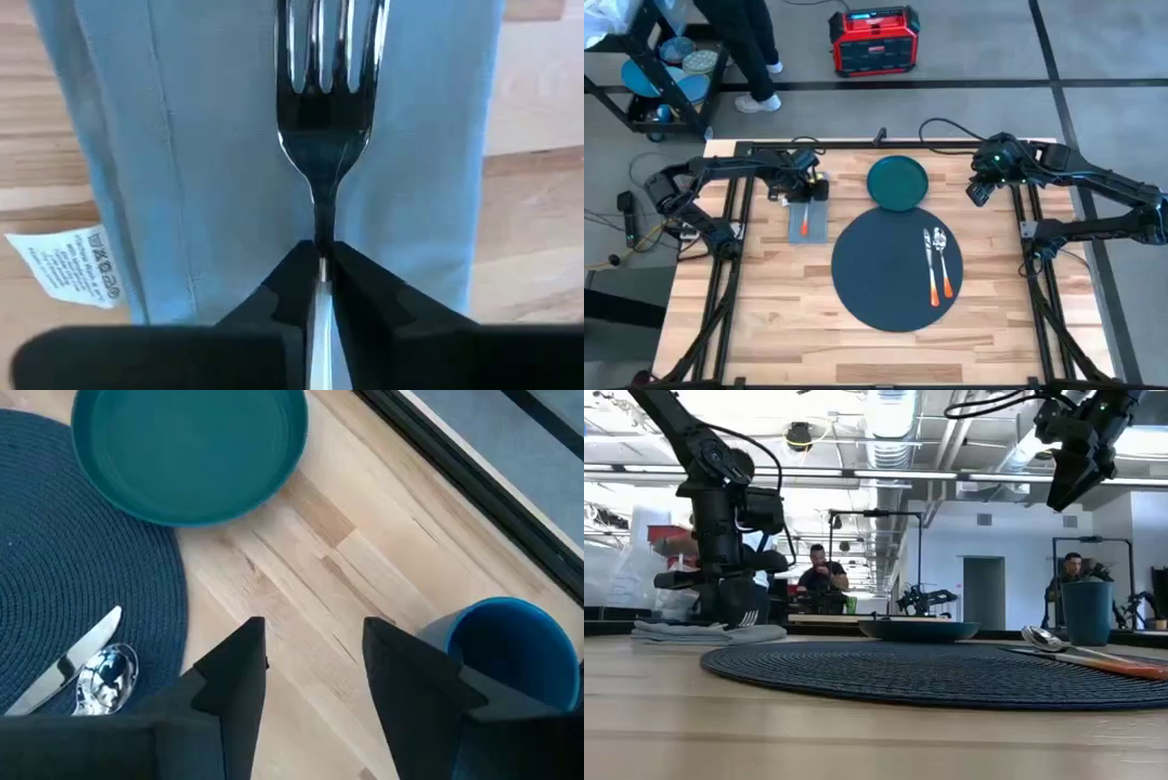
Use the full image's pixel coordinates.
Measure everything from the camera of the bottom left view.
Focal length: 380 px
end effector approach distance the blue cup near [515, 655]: 13.1 centimetres
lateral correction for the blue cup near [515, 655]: right
